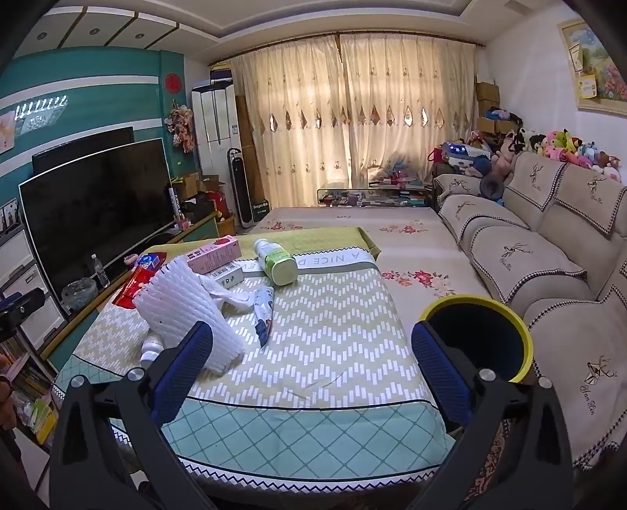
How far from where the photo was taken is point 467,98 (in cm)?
191.0

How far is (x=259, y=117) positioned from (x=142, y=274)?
2.925m

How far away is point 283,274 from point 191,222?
1960mm

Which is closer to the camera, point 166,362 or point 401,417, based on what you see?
point 166,362

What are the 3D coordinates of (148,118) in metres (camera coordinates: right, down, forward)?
(-1.637, -1.387, 1.713)

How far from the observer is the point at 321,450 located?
18.0 centimetres

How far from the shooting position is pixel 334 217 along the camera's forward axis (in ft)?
7.616

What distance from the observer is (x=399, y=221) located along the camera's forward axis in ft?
6.757

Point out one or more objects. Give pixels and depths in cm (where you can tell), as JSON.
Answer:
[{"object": "small wrapper", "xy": [265, 310], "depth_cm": 34.7}, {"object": "yellow-rimmed bin", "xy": [482, 337], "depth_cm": 39.5}, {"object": "foam netting", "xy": [184, 310], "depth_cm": 25.4}, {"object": "sofa", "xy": [549, 255]}]

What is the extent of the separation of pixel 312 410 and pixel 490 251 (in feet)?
4.118

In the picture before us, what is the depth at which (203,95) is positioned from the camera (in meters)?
2.061

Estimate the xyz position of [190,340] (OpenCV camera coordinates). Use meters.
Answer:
(-0.050, 0.034, 0.087)

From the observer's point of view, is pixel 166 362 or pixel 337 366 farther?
pixel 337 366

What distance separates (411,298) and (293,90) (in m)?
2.644

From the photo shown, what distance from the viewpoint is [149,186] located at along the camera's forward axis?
67.25 inches

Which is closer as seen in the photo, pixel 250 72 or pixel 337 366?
pixel 337 366

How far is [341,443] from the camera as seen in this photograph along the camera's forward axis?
184 millimetres

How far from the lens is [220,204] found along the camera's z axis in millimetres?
2435
